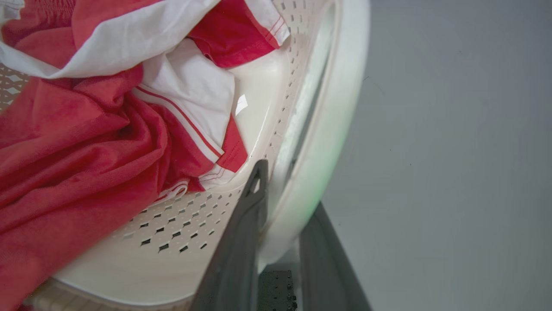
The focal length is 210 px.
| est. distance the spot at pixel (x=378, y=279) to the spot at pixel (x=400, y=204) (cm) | 14.1 |
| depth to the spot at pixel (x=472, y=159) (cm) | 37.6 |
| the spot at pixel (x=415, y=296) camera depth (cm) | 37.3 |
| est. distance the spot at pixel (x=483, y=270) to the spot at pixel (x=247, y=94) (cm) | 52.1 |
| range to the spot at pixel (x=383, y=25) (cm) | 38.4 |
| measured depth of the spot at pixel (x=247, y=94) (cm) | 23.5 |
